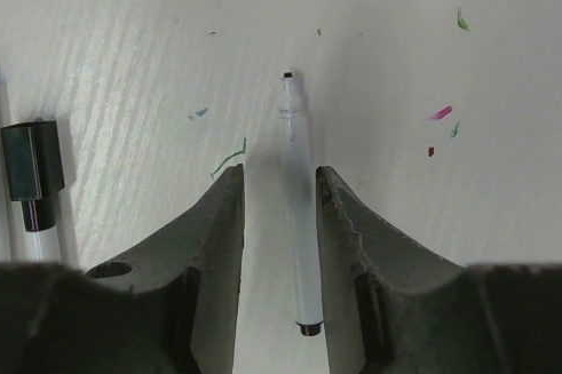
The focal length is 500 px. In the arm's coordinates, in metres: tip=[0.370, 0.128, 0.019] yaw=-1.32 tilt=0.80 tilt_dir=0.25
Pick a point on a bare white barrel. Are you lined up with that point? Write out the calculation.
Bare white barrel: pixel (299, 223)
Spot straight below the gripper: (279, 169)
Gap right in the image ≈ 0.007 m
Gap up in the image ≈ -0.018 m
Image right, in the arm's axes = (cos(yaw), sin(yaw)) = (cos(-1.32), sin(-1.32)) = (0.248, -0.969)
Image up, in the arm's axes = (-sin(yaw), cos(yaw)) = (0.969, 0.248)
Move = gap right * image right + gap up * image up = 0.007 * (0.248, -0.969) + (-0.018) * (0.969, 0.248) = (-0.016, -0.011) m
Target = tip + move = (0.370, 0.128) + (-0.016, -0.011) = (0.354, 0.117) m
Length of the move = sqrt((-0.016)^2 + (-0.011)^2) = 0.019 m
Lined up (within 0.02 m)? 0.019 < 0.02, so yes
